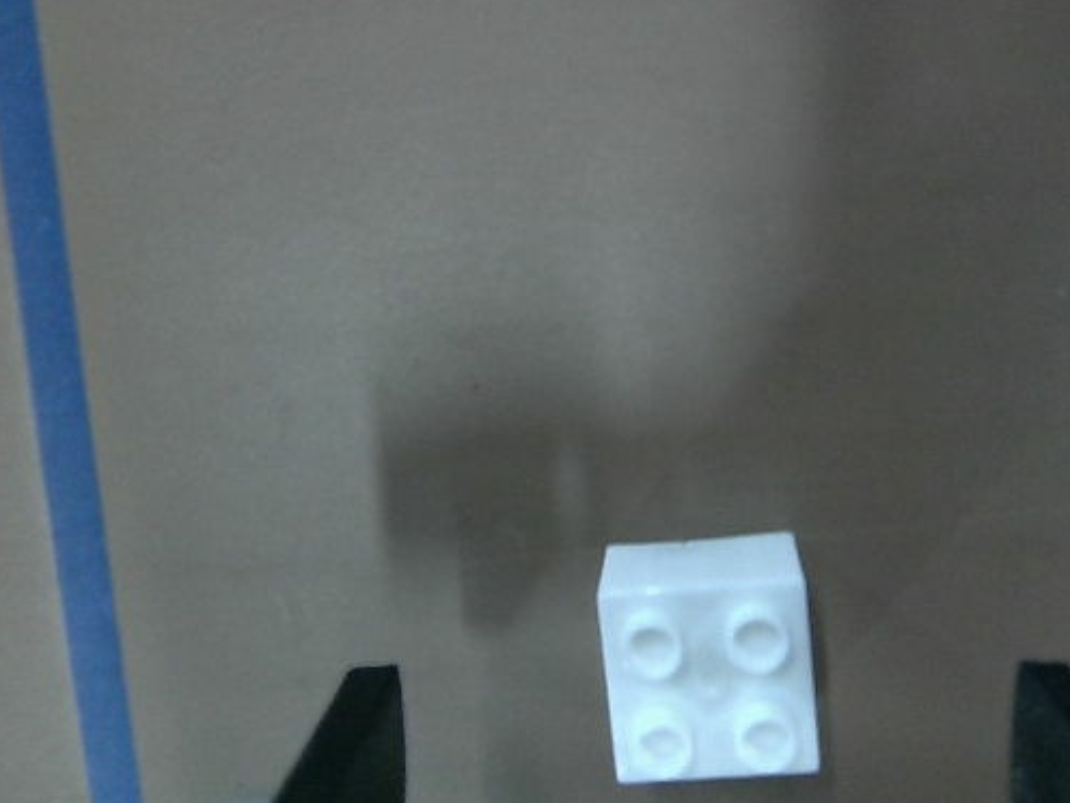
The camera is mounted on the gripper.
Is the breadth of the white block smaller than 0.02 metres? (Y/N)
N
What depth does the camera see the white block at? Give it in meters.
0.159 metres
